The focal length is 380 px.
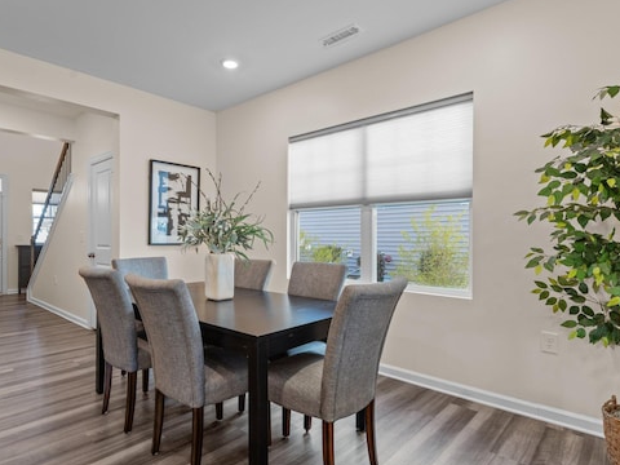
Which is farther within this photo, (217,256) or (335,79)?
(335,79)

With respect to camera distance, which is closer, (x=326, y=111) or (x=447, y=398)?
(x=447, y=398)

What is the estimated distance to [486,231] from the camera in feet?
8.94

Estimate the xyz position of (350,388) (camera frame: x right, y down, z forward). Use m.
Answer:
(0.17, 0.69, 1.70)

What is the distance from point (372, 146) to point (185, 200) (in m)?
2.25

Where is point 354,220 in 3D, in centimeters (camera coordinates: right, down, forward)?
(38, -11, 350)

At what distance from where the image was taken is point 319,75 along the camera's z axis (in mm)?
3655

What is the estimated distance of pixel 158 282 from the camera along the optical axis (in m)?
1.63

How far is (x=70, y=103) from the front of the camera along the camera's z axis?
341 cm

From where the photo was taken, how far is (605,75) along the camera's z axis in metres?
2.37

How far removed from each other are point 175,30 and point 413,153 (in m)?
2.03

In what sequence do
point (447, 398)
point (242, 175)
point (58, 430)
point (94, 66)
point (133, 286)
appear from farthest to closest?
point (242, 175) → point (94, 66) → point (447, 398) → point (58, 430) → point (133, 286)

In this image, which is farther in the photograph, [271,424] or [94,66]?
[94,66]

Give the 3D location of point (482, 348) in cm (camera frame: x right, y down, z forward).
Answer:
(117, 80, 275)

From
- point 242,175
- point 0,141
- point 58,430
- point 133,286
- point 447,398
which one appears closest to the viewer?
point 133,286

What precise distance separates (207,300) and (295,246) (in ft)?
5.32

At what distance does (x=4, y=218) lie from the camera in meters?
6.62

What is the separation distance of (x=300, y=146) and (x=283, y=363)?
2.43 meters

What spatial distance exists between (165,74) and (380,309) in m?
3.09

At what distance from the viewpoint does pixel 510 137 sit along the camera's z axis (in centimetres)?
264

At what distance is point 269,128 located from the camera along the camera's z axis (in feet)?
13.4

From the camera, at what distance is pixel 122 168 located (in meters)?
3.77

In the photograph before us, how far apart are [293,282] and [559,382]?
5.77ft
